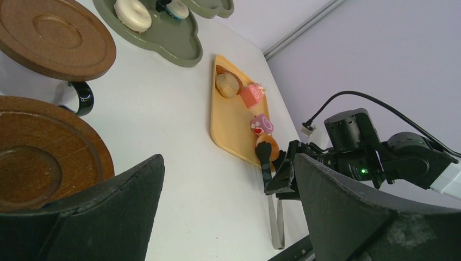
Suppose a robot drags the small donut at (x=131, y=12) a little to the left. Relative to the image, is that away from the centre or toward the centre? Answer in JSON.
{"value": "away from the centre"}

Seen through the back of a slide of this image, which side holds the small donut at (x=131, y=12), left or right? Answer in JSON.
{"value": "right"}

